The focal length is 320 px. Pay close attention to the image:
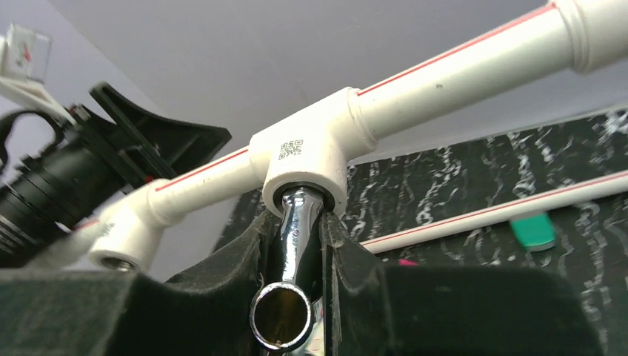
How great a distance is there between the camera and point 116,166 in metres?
0.254

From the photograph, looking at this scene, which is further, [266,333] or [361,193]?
[361,193]

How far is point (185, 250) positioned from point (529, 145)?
0.811m

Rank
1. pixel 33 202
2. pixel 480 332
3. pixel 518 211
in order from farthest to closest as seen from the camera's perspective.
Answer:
pixel 518 211, pixel 33 202, pixel 480 332

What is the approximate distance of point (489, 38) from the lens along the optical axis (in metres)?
0.124

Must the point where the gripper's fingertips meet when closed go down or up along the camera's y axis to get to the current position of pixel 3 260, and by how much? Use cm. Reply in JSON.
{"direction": "down", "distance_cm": 3.8}

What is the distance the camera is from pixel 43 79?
23.6cm

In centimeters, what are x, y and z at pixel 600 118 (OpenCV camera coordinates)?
(45.6, -10.0, 50.5)

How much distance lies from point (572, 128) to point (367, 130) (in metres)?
0.551

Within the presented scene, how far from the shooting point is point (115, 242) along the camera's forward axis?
196 millimetres

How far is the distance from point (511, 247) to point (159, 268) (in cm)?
75.5

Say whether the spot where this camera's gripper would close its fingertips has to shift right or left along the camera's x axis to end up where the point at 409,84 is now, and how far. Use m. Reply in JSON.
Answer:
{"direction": "right", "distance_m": 0.048}

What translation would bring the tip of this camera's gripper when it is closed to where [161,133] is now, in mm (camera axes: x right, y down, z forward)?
(-121, -58, 119)

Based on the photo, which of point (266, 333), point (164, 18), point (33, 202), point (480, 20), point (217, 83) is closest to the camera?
point (266, 333)

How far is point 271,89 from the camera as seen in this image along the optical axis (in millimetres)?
709

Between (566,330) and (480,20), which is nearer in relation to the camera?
(566,330)

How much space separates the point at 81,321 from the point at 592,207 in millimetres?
559

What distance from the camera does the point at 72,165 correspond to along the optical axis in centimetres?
24.4

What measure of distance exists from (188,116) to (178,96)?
0.201 feet

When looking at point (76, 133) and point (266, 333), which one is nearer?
point (266, 333)

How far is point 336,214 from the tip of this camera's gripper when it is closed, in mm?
18

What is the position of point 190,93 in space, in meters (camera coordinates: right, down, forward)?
(-0.305, -0.215, 0.786)

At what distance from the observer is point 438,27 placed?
515 millimetres

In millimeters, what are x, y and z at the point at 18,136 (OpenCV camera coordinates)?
(-565, -86, 607)

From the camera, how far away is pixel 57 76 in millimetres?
677

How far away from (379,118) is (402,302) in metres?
0.117

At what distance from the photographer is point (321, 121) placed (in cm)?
14.9
